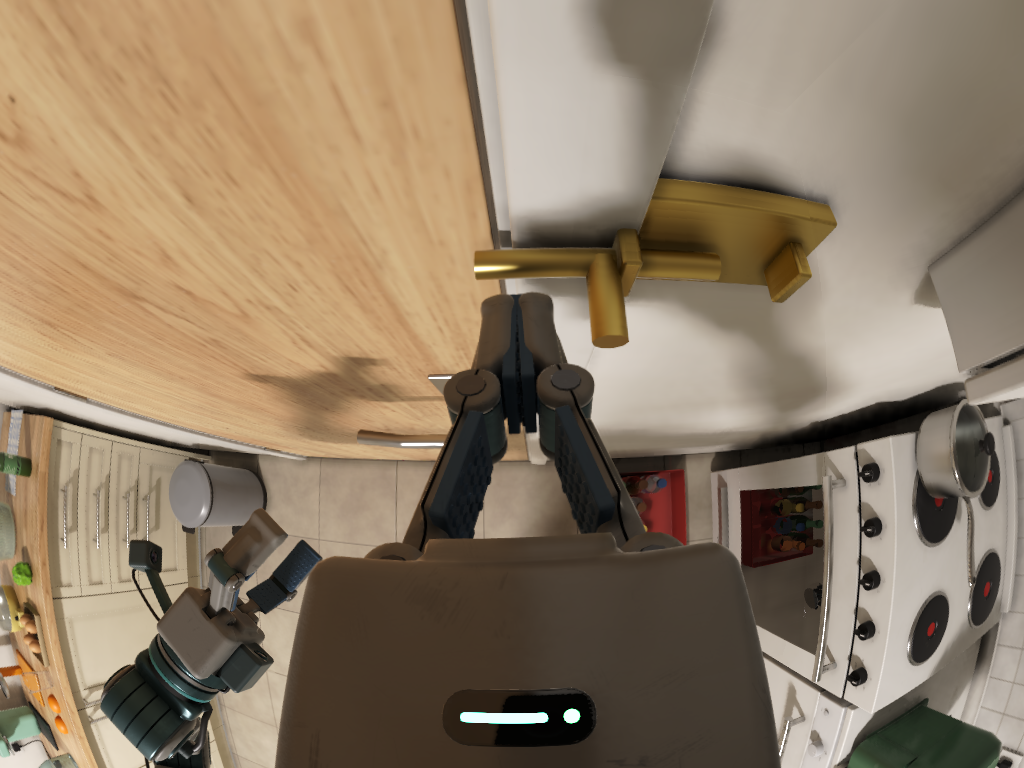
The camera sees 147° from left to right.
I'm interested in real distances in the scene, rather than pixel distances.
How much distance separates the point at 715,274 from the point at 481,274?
0.10 metres

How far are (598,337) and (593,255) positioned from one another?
3.4cm

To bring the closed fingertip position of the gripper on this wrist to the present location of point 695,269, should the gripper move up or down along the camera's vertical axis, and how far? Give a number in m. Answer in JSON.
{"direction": "up", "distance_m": 0.032}

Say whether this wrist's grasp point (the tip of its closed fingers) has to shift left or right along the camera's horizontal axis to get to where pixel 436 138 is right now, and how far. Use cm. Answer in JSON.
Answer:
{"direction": "left", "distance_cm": 2.8}

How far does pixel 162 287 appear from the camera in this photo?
181mm

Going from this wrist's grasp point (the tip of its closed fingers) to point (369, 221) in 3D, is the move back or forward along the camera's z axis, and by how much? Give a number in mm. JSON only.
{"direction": "forward", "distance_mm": 20}

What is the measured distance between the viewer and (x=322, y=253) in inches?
6.90

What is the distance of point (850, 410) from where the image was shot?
63.6cm

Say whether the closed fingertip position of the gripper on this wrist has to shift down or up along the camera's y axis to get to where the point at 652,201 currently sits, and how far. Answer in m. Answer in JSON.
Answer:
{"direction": "up", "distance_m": 0.051}

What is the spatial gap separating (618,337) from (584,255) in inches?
1.38

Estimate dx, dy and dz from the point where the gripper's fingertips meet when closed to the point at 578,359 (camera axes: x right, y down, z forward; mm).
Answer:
(46, -4, 154)

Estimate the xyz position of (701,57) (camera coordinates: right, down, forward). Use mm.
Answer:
(53, -91, 76)

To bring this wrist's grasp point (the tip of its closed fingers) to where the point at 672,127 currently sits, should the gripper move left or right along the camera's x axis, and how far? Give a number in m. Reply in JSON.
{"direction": "right", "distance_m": 0.043}

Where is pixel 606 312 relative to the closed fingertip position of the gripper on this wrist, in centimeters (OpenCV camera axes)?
(3.1, -1.2, 0.3)

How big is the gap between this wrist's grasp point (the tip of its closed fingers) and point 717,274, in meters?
0.09

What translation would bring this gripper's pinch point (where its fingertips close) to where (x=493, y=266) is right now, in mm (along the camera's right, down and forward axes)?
(-9, -31, 13)

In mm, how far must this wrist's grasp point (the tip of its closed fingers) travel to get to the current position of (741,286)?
154

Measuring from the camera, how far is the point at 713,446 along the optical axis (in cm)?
115.6

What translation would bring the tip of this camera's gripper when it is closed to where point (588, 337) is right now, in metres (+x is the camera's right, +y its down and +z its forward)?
(0.046, -0.016, 0.112)

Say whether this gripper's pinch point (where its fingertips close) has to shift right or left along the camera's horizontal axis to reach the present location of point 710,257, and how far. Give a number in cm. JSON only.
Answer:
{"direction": "right", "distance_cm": 7.8}
